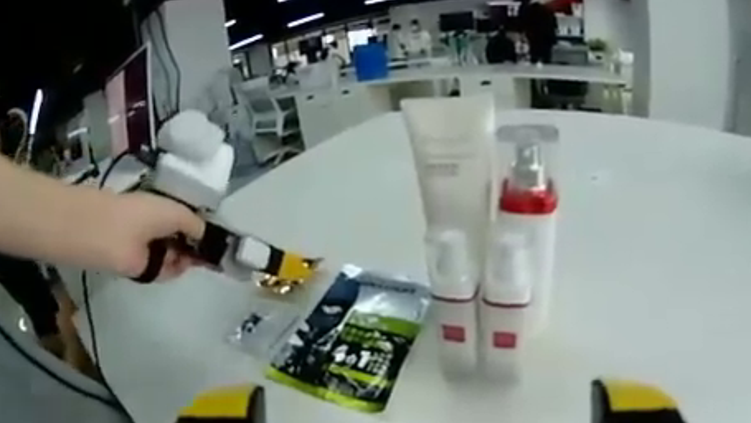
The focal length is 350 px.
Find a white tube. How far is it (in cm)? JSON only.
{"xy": [451, 128], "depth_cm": 21.1}
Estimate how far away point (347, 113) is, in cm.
274.4
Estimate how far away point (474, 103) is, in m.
0.203
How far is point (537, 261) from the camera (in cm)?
21.7
